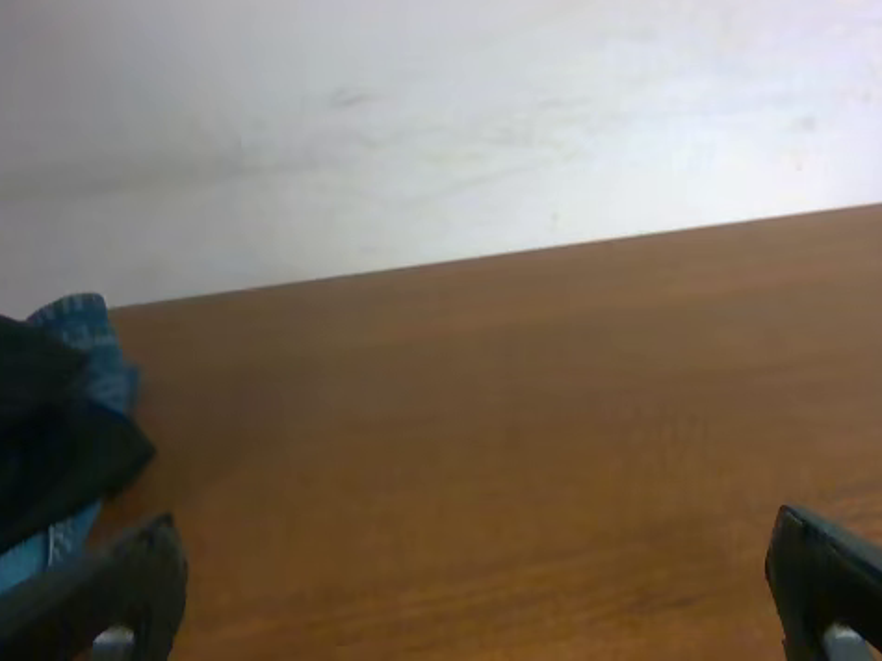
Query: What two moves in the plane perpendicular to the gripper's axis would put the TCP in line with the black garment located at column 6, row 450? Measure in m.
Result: left 0.217 m, then down 0.098 m
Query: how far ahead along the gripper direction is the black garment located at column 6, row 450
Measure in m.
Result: approximately 0.150 m
